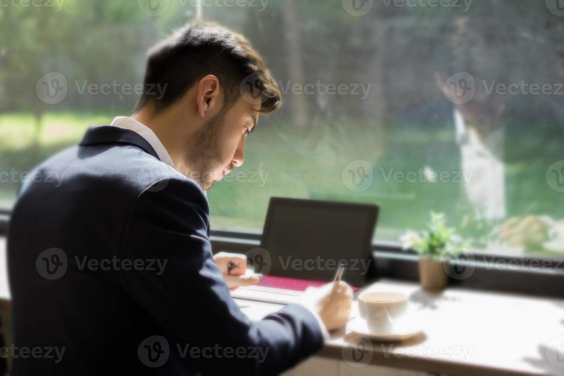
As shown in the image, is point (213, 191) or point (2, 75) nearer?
point (213, 191)

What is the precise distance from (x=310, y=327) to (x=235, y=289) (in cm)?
53

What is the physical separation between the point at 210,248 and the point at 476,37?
1155mm

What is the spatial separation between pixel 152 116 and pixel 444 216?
3.44 ft

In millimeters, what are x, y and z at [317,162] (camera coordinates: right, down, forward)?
(121, -85, 1860)

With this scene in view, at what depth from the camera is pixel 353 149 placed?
1.80 metres

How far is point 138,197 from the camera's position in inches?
31.6

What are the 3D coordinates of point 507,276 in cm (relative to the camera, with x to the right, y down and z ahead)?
(66, 26, 160)

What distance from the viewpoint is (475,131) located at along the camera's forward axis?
5.44 ft

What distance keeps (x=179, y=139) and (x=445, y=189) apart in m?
0.98

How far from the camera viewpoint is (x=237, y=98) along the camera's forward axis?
3.64 ft

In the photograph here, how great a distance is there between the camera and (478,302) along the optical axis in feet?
4.89

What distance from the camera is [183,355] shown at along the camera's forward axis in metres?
0.88

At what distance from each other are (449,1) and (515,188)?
59 cm

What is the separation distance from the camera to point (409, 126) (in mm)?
1728

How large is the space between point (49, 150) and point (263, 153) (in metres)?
1.07

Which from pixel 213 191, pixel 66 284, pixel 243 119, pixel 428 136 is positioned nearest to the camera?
pixel 66 284

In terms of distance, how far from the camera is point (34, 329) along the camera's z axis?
0.92 meters

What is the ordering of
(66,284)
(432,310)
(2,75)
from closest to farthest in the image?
(66,284)
(432,310)
(2,75)

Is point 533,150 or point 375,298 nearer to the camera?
point 375,298

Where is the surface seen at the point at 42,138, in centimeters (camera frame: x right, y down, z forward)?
(-106, -22, 242)

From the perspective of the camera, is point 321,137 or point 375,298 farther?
point 321,137

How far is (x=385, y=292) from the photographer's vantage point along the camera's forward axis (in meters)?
1.24
